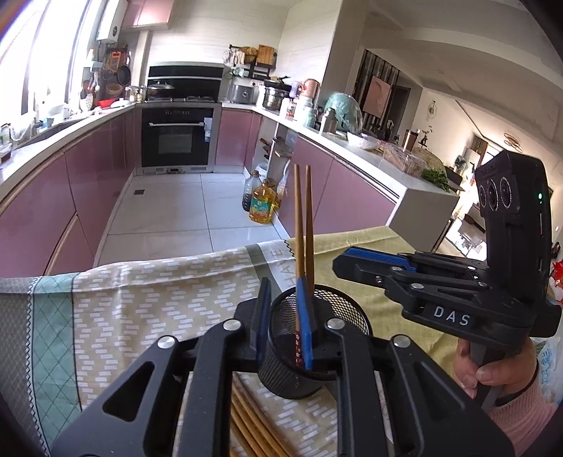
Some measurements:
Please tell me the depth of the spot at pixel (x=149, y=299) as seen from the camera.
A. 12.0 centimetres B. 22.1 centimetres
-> B.
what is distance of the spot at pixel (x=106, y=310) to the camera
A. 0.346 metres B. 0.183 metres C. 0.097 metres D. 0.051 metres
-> B.
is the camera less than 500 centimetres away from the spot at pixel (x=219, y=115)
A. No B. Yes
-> B.
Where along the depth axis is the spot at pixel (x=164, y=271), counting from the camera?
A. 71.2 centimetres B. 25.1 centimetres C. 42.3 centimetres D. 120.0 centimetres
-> B.
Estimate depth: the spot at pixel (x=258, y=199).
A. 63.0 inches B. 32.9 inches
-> A.
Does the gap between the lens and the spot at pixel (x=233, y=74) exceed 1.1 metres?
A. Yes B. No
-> A.
